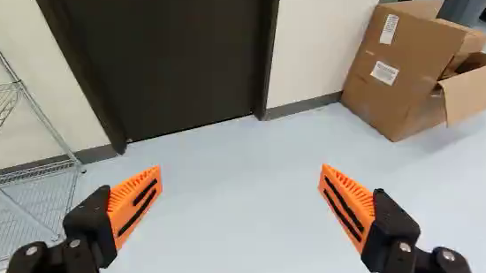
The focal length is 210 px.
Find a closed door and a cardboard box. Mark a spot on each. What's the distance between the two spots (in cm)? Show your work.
Closed door: pixel (166, 17), depth ≈ 99.0 cm
Cardboard box: pixel (409, 65), depth ≈ 110.0 cm
Offset across the image ≈ 125.7 cm
Depth offset = 110.0 − 99.0 = 11.0 cm
Straight-line distance = √(offset across the image² + depth offset²) = √(125.7² + 11.0²) = 126.2 cm
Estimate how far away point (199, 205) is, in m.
0.994
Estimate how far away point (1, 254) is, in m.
0.838
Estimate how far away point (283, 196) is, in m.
1.020
